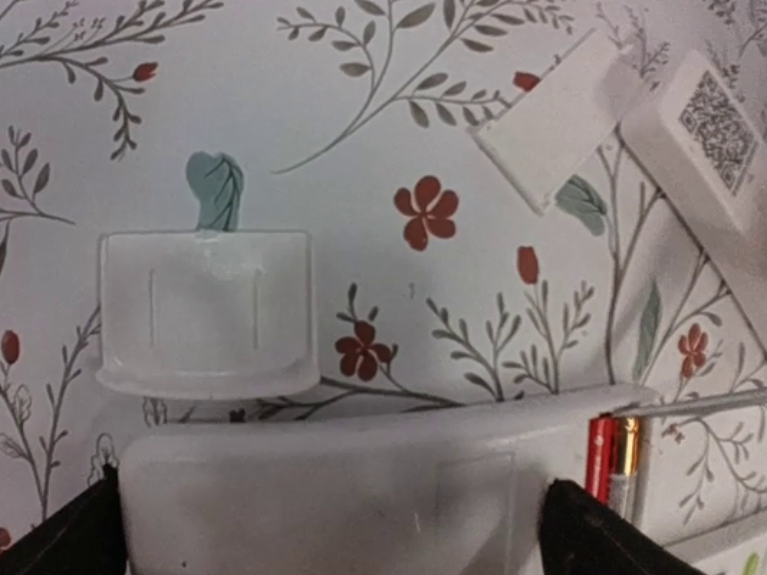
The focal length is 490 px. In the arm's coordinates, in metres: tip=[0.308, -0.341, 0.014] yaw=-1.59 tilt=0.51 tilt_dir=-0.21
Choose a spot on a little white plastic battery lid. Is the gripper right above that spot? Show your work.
Little white plastic battery lid: pixel (207, 308)
Spot straight below the gripper: (334, 513)
Error right in the image ~ -0.027 m
Error up in the image ~ 0.042 m
Image right, in the arm's axes = (cos(yaw), sin(yaw)) = (cos(-1.59), sin(-1.59)) = (-0.019, -1.000)
Image up, in the arm's axes = (-sin(yaw), cos(yaw)) = (1.000, -0.019)
Move = error right * image right + error up * image up = -0.027 * (-0.019, -1.000) + 0.042 * (1.000, -0.019) = (0.043, 0.026) m
Goal = tip + move = (0.308, -0.341) + (0.043, 0.026) = (0.351, -0.315) m
Length of the move = sqrt(0.043**2 + 0.026**2) = 0.050 m
Lined up (within 0.02 m)? 0.050 >= 0.02, so no
